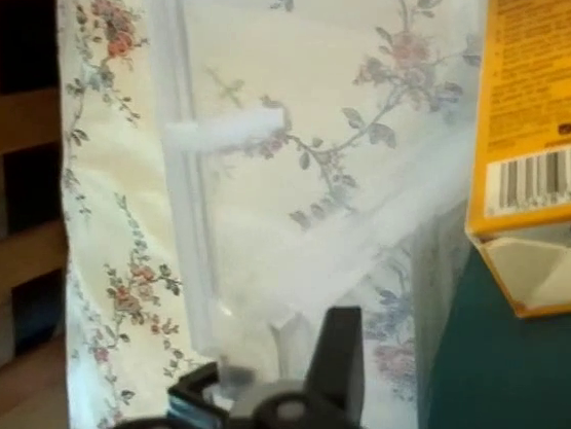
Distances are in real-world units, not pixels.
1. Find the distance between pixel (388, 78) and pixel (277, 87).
approx. 0.065 meters
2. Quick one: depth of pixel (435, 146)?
approx. 0.386 meters
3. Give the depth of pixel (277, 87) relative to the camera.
approx. 0.421 meters
